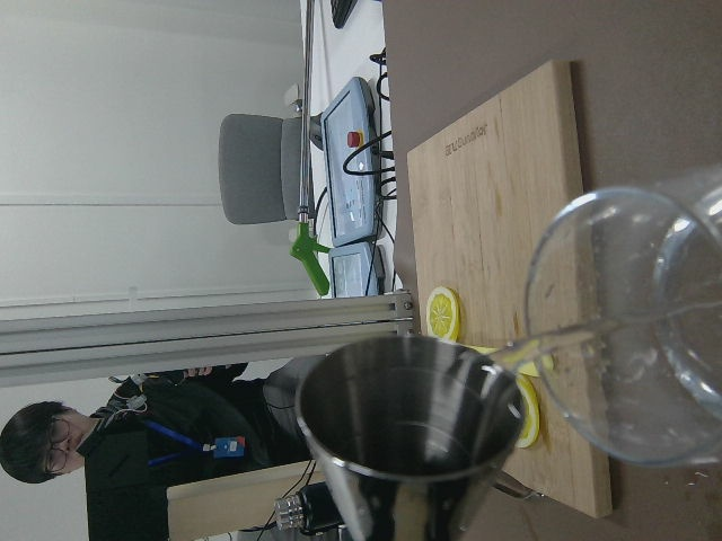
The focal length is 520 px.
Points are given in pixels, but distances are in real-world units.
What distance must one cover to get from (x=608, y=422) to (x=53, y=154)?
8.496ft

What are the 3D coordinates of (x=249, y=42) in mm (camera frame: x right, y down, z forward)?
(-556, -1152, 2608)

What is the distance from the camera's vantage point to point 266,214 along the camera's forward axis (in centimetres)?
213.9

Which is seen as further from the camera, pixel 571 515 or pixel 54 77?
pixel 54 77

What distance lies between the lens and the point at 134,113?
2.383 metres

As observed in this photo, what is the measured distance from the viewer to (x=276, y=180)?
2146 mm

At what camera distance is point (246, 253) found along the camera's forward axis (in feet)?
8.228

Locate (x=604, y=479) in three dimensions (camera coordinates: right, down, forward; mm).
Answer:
(168, 143, 363)

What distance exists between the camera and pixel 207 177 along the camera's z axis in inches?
97.12

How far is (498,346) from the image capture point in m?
0.454

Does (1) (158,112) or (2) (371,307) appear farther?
(1) (158,112)

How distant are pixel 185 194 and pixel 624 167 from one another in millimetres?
2316

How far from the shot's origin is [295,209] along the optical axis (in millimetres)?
2150

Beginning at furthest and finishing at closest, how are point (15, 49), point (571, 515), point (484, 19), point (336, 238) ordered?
1. point (15, 49)
2. point (336, 238)
3. point (484, 19)
4. point (571, 515)

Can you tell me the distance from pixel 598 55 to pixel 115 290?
229.9cm

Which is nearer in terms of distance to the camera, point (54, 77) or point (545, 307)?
point (545, 307)

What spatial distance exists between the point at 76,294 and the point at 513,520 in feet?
7.275

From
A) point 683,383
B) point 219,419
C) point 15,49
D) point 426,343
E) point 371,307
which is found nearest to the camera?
point 683,383

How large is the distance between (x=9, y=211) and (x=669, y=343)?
8.404ft

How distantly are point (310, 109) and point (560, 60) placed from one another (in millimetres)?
1011

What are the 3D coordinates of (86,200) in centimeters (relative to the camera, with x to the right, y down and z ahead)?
(-119.4, -31.9, 227.2)

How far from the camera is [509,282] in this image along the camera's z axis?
17.22 inches

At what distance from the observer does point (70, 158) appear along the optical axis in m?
2.268
